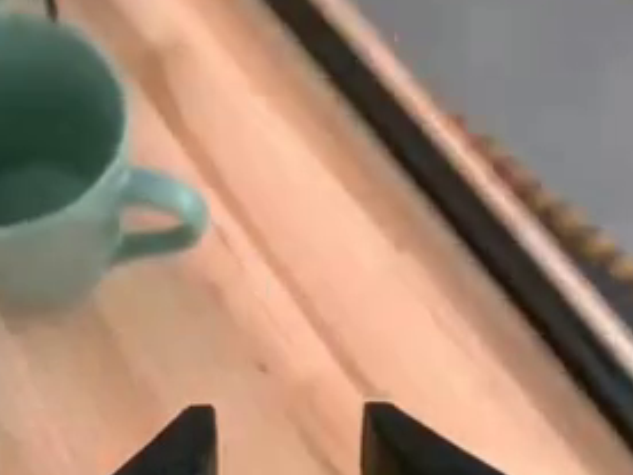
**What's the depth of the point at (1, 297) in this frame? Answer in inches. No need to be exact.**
12

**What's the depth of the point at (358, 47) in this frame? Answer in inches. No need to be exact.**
18

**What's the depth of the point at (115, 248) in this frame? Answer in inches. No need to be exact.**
12

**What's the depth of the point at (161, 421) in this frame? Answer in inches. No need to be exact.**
12

